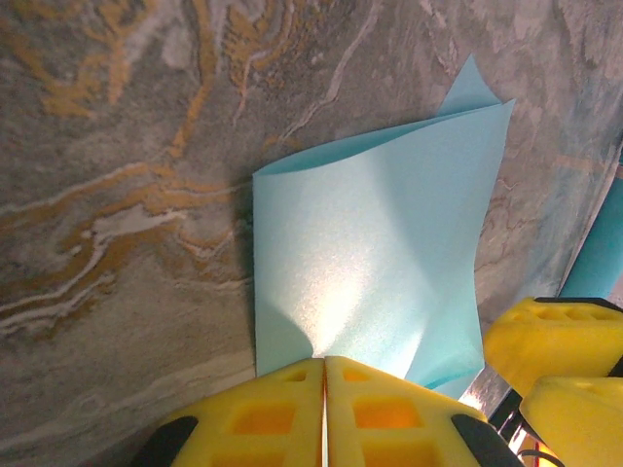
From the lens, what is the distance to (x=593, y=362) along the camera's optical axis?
0.503 ft

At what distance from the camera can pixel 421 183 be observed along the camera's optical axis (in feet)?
0.304

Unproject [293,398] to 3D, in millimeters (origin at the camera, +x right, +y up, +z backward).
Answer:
(-4, -30, -70)

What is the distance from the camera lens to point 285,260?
2.74 inches

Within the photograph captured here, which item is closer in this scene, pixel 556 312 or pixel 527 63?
pixel 527 63

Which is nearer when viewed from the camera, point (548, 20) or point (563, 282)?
point (548, 20)

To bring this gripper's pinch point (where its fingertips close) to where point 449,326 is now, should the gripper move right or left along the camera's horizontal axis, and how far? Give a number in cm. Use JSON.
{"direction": "right", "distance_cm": 4.9}

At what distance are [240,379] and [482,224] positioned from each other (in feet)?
0.325

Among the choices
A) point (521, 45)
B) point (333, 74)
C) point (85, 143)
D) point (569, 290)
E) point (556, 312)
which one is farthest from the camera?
point (569, 290)

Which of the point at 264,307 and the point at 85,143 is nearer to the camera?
the point at 85,143

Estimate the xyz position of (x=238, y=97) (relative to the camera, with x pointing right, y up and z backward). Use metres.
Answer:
(-0.011, 0.019, -0.053)

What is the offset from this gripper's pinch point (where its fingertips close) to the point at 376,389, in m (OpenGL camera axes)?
(0.010, 0.005, 0.021)

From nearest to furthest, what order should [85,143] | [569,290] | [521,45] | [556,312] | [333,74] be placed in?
[85,143], [333,74], [521,45], [556,312], [569,290]

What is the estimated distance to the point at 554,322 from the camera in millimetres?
152

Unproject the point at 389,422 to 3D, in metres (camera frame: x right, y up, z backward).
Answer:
(0.014, -0.036, -0.072)

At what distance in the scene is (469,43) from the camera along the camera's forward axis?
90 mm

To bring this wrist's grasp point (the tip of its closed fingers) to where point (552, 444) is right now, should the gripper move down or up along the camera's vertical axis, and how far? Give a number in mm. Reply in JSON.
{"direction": "down", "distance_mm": 28}

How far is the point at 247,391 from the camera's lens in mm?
72

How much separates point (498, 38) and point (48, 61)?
0.102m

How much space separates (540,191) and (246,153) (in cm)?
17.0

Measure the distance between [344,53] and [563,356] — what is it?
0.501 ft

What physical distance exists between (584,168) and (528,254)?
0.076m

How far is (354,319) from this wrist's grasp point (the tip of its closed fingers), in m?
0.016

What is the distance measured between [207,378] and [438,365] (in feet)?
0.351

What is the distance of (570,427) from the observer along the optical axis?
11.1cm

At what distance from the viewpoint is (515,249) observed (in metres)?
0.185

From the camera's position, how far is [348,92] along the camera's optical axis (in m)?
0.067
